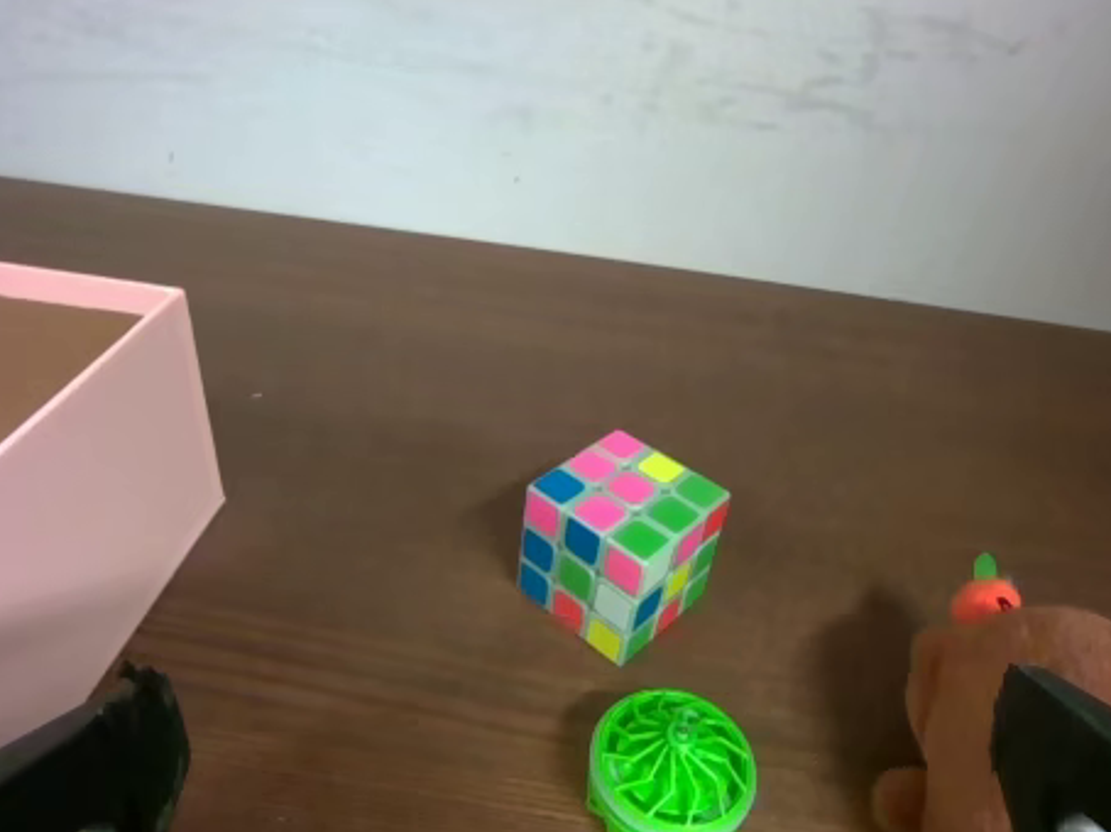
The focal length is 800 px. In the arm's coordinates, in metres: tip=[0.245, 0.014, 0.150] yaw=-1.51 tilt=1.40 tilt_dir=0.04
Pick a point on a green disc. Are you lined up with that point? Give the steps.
Green disc: at (669, 796)
Going straight down, the gripper lands: below the picture
Offset right in the picture ~ 0.044 m
Offset up in the picture ~ 0.071 m
Picture right, in the arm's axes = (cos(yaw), sin(yaw)) = (cos(-1.51), sin(-1.51)) = (0.061, -0.998)
Picture up, in the arm's axes = (-sin(yaw), cos(yaw)) = (0.998, 0.061)
Move = offset right * picture right + offset up * picture up = 0.044 * (0.061, -0.998) + 0.071 * (0.998, 0.061) = (0.074, -0.040) m
Target = tip + move = (0.245, 0.014) + (0.074, -0.040) = (0.319, -0.026) m
Length of the move = sqrt(0.074**2 + (-0.040)**2) = 0.084 m
Lined up (within 0.02 m)? 0.084 >= 0.02, so no
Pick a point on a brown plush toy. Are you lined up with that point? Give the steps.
Brown plush toy: at (943, 803)
Going straight down, the gripper lands: below the picture
Offset right in the picture ~ 0.124 m
Offset up in the picture ~ 0.070 m
Picture right, in the arm's axes = (cos(yaw), sin(yaw)) = (cos(-1.51), sin(-1.51)) = (0.061, -0.998)
Picture up, in the arm's axes = (-sin(yaw), cos(yaw)) = (0.998, 0.061)
Move = offset right * picture right + offset up * picture up = 0.124 * (0.061, -0.998) + 0.070 * (0.998, 0.061) = (0.077, -0.119) m
Target = tip + move = (0.245, 0.014) + (0.077, -0.119) = (0.322, -0.105) m
Length of the move = sqrt(0.077**2 + (-0.119)**2) = 0.142 m
Lined up (within 0.02 m)? 0.142 >= 0.02, so no
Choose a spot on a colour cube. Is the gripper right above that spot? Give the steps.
Colour cube: at (627, 515)
Going straight down, the gripper lands: below the picture
Offset right in the picture ~ 0.032 m
Offset up in the picture ~ 0.159 m
Picture right, in the arm's axes = (cos(yaw), sin(yaw)) = (cos(-1.51), sin(-1.51)) = (0.061, -0.998)
Picture up, in the arm's axes = (-sin(yaw), cos(yaw)) = (0.998, 0.061)
Move = offset right * picture right + offset up * picture up = 0.032 * (0.061, -0.998) + 0.159 * (0.998, 0.061) = (0.161, -0.022) m
Target = tip + move = (0.245, 0.014) + (0.161, -0.022) = (0.406, -0.008) m
Length of the move = sqrt(0.161**2 + (-0.022)**2) = 0.162 m
Lined up (within 0.02 m)? 0.162 >= 0.02, so no
